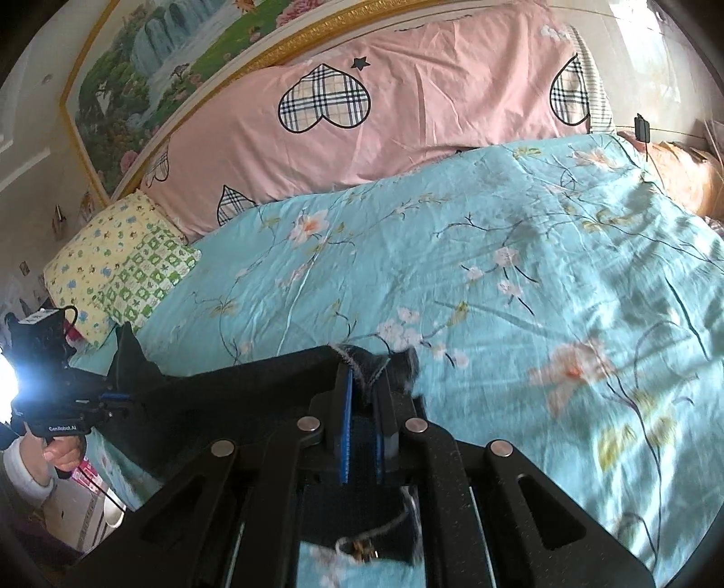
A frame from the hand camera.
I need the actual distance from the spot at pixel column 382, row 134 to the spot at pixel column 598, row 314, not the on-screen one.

Approx. 538 mm

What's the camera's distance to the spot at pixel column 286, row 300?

Approx. 398 mm

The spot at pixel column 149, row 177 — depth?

Approx. 691 mm

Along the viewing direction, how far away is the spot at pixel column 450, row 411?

Approx. 167 mm

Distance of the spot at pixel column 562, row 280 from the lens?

Approx. 198 mm

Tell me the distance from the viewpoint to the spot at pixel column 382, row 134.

Approx. 527 mm

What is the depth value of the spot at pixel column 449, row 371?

Approx. 193 mm

